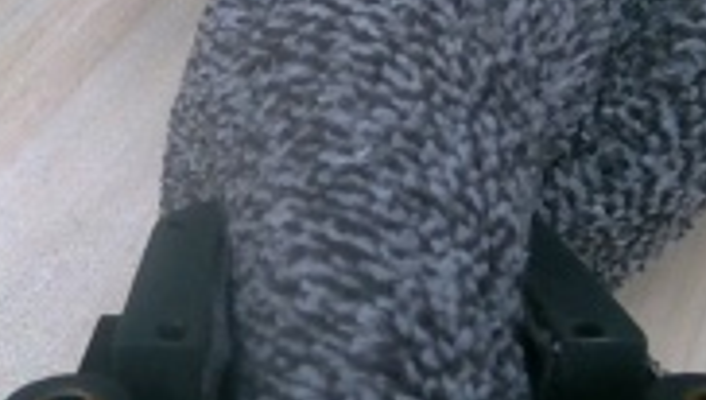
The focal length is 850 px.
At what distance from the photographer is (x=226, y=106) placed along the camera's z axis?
8.6 cm

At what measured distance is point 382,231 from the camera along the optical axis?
0.072 m

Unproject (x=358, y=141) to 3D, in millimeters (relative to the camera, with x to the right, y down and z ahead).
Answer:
(0, -5, 76)

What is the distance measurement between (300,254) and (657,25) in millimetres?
50

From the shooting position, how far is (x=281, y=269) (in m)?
0.074

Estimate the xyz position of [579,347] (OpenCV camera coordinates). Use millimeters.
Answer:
(18, 12, 71)

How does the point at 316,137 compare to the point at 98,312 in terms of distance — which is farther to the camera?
the point at 98,312

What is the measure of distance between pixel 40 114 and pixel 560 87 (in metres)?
0.079

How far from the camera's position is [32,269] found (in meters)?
0.116

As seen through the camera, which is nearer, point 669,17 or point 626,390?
point 626,390

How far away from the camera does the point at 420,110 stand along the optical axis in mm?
77

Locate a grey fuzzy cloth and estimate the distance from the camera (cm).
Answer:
(529, 60), 8.4 cm

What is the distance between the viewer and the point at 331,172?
7.5cm

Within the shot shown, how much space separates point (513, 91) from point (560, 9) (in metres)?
0.011

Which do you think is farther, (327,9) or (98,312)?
(98,312)

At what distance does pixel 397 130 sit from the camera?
76 mm

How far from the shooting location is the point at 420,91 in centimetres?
7.8
